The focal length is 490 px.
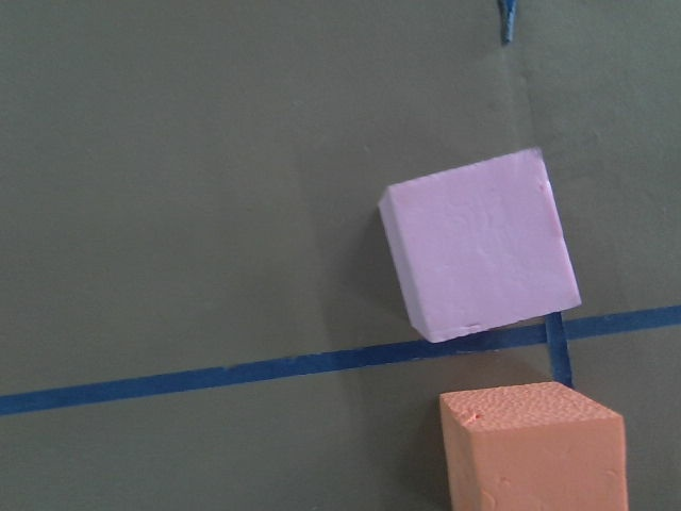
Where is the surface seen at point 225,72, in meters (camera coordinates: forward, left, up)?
(0.247, 0.058, 0.092)

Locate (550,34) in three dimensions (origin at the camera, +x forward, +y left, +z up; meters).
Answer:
(0.242, -0.103, 0.110)

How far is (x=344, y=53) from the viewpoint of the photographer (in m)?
0.245

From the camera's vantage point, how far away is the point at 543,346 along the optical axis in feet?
0.782

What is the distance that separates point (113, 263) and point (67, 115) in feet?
0.264

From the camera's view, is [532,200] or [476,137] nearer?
[532,200]

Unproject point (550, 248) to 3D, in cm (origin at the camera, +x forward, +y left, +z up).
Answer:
(18.3, -7.8, 0.3)

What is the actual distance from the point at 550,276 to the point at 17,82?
0.902 ft

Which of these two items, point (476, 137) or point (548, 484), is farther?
point (476, 137)

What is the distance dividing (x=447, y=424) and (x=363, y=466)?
0.155 feet

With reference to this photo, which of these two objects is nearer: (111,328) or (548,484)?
(548,484)

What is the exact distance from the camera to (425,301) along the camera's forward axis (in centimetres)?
18.3

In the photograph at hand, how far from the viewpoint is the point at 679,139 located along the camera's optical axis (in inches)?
9.46

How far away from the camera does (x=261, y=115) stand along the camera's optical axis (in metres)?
0.245

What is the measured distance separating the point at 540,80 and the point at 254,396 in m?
0.208

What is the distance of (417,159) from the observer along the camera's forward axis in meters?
0.242

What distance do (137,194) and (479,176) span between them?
16.8cm

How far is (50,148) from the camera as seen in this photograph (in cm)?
25.5

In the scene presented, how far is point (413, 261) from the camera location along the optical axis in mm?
184

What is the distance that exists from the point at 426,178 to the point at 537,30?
4.73 inches

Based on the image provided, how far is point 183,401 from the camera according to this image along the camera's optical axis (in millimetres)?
244
